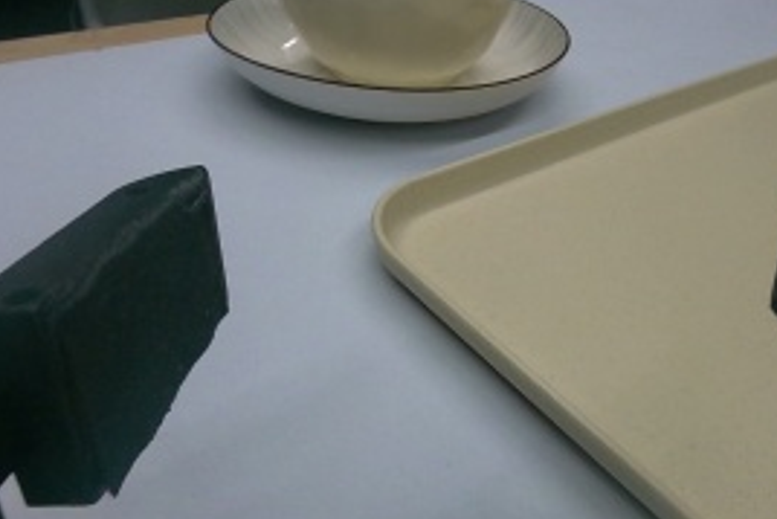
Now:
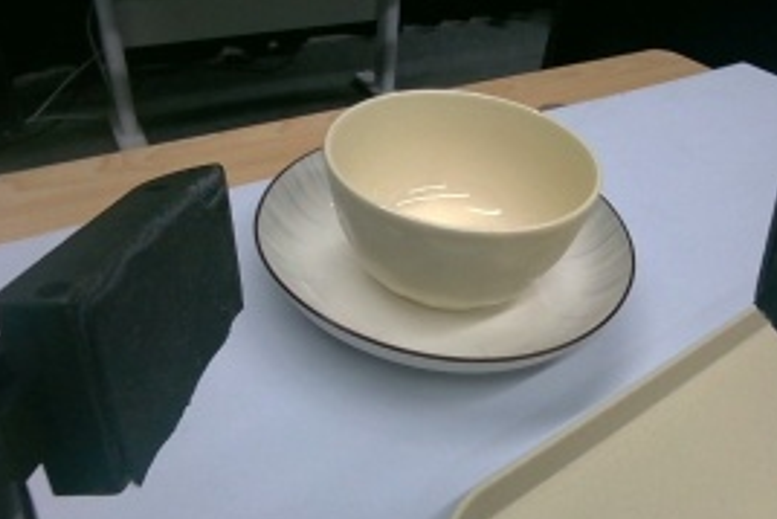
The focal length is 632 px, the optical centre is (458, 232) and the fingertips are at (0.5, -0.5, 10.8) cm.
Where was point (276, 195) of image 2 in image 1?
[231, 13]
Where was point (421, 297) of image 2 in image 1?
[370, 75]
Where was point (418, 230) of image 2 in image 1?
out of view
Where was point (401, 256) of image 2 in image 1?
[340, 19]
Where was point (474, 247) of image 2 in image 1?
out of view
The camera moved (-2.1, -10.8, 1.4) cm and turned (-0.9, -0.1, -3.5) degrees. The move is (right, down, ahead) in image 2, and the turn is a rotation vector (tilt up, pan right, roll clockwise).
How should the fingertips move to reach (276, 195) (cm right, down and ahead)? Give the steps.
Match in image 1: (231, 13)
Lens distortion: small
Corrected for the turn = (231, 13) rotated by (0.9, 0.1, 3.5) degrees = (245, -12)
Disparity in y = -12 - 195 = -207 px
Pixels from centre = -12 - 232 = -244 px
Depth = (focal length · move down - pixels from centre · move ahead) / disparity = (632 · (-10.8) - (-244) · 1.4) / (-207) = (-6825.6 - (-341.6)) / (-207) = -6484 / (-207) = 31.3 cm
Right of the camera = (x - centre x) · depth / focal length = (276 - 458) · 31.3 / 632 = -9.0 cm
Down from the camera = (y - centre y) · depth / focal length = (195 - 232) · 31.3 / 632 = -1.8 cm
Offset = (right, down, depth) - fingertips = (-9.0, -1.8, 31.3) - (0.5, -0.5, 10.8) = (-9.5, -1.3, 20.5) cm
Between the fingers? no
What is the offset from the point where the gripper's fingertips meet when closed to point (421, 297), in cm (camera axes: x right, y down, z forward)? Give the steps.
Match in image 1: (370, 75)
Lens distortion: small
Corrected for the turn = (370, 75) rotated by (0.9, 0.1, 3.5) degrees = (381, 59)
Disparity in y = 59 - 297 = -238 px
Pixels from centre = 59 - 232 = -173 px
Depth = (focal length · move down - pixels from centre · move ahead) / disparity = (632 · (-10.8) - (-173) · 1.4) / (-238) = (-6825.6 - (-242.2)) / (-238) = -6583.4 / (-238) = 27.7 cm
Right of the camera = (x - centre x) · depth / focal length = (421 - 458) · 27.7 / 632 = -1.6 cm
Down from the camera = (y - centre y) · depth / focal length = (297 - 232) · 27.7 / 632 = 2.8 cm
Offset = (right, down, depth) - fingertips = (-1.6, 2.8, 27.7) - (0.5, -0.5, 10.8) = (-2.1, 3.3, 16.9) cm
Between the fingers? no
